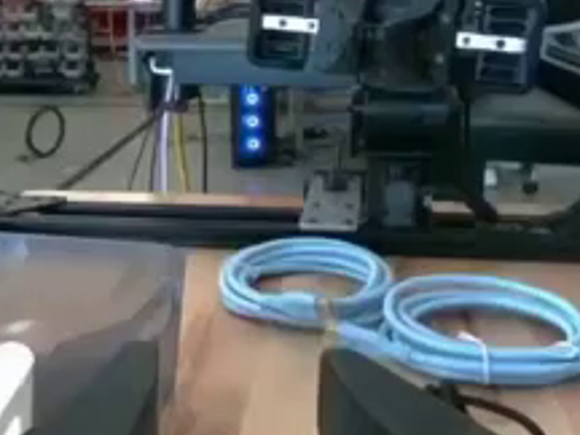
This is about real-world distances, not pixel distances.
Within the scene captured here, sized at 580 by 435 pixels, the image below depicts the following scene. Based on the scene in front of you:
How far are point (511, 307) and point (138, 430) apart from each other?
437mm

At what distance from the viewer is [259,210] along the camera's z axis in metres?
0.63

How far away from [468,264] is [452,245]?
20mm

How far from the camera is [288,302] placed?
47.8 cm

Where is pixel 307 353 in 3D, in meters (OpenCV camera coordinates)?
(0.007, 0.068, 0.443)

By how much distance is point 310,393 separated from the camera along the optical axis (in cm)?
41.1

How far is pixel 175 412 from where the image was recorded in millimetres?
395

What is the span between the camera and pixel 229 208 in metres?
0.63

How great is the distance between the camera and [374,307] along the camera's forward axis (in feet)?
1.60

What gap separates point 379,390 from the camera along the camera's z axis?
0.09m

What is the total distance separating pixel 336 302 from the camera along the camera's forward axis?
0.48 m

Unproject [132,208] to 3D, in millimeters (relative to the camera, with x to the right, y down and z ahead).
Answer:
(-118, -7, 639)

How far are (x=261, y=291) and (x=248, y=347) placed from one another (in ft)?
0.22

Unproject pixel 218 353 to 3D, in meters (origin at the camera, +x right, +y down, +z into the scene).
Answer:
(-0.038, 0.069, 0.444)

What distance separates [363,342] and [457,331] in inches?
2.31

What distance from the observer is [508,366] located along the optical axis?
42.2cm
